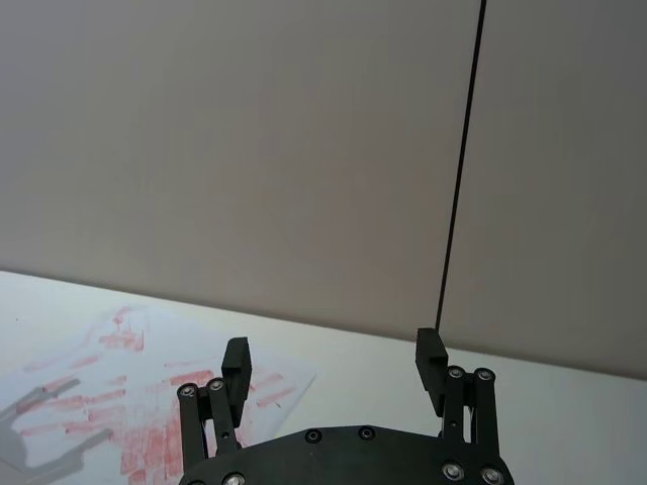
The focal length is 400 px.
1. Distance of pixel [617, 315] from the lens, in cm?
approximately 41.2cm
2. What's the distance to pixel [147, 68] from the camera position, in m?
approximately 0.448m
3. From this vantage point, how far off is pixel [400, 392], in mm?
approximately 403mm
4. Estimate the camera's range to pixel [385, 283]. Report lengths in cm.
approximately 46.7cm
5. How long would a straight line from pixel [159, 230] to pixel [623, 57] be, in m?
approximately 0.528m
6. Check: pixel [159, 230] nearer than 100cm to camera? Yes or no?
yes
